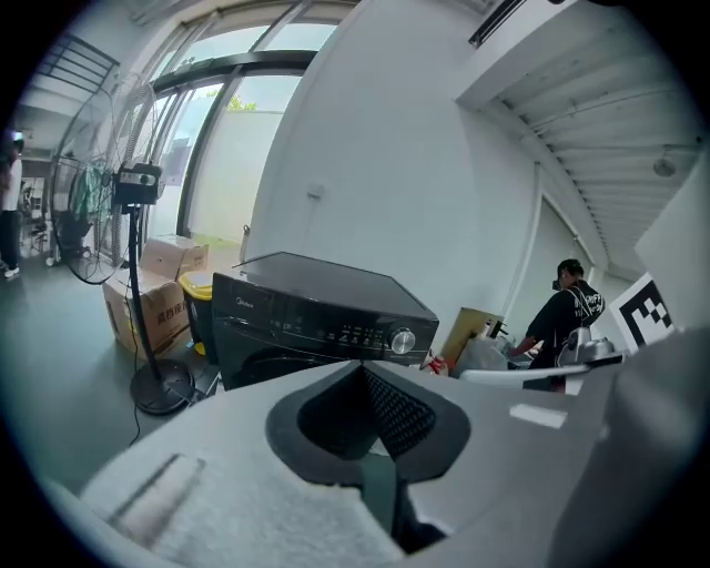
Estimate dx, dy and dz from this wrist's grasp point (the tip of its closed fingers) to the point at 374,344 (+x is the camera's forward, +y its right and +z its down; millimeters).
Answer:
(269, 35, 97)

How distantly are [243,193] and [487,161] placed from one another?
201.9cm

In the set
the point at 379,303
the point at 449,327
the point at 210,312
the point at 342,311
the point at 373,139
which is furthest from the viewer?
the point at 449,327

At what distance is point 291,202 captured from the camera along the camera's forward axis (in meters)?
0.953

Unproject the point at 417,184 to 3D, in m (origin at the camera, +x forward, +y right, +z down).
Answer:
(0.996, 0.412, -0.644)

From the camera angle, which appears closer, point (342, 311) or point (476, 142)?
point (342, 311)

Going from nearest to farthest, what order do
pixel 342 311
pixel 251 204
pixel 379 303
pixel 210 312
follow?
pixel 342 311 < pixel 379 303 < pixel 210 312 < pixel 251 204

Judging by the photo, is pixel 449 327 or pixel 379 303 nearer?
pixel 379 303

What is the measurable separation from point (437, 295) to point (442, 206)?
0.659 metres

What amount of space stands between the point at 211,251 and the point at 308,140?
1224 millimetres

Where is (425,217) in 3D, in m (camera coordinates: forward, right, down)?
(1.058, 0.474, -0.429)

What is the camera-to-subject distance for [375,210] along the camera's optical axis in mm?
1012

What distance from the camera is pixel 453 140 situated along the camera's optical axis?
36.77 inches

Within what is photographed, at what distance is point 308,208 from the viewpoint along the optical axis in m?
0.972

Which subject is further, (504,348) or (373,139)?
(504,348)

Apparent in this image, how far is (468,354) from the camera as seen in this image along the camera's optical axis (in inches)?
49.56

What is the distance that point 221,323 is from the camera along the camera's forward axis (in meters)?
0.348

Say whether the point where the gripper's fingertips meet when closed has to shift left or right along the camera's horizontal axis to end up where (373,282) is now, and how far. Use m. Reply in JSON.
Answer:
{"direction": "right", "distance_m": 0.057}

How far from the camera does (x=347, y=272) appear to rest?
0.681m

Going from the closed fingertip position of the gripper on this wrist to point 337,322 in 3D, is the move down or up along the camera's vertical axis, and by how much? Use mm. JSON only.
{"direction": "down", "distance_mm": 36}

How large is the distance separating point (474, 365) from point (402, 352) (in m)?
1.289

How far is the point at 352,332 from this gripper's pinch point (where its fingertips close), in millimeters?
260

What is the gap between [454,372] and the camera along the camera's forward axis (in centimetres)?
135.0

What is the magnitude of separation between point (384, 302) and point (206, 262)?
4.554ft

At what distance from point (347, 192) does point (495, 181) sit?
1.259m

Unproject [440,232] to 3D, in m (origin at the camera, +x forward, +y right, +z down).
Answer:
(1.096, 0.604, -0.345)

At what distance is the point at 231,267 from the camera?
0.372 meters
